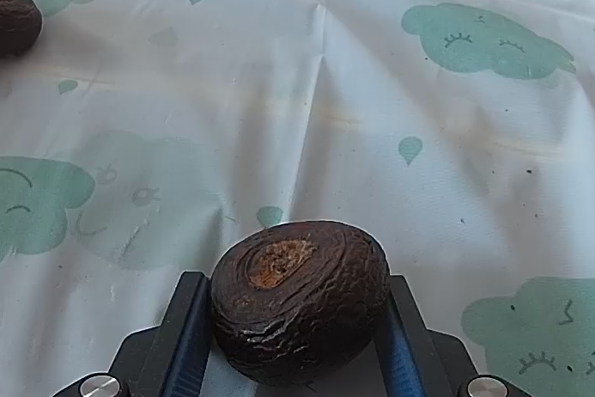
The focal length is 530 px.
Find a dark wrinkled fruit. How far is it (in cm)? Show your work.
Location: (299, 296)
Endpoints: (210, 302), (386, 302)
Size in the image = 386 - 210 = 176 px
Real size ≈ 3.6 cm
Distance from the camera = focal length · real size / size in the image = 530 · 3.6 / 176 = 10.8 cm
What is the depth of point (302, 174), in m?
0.15
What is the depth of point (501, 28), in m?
0.20
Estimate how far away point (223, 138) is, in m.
0.16
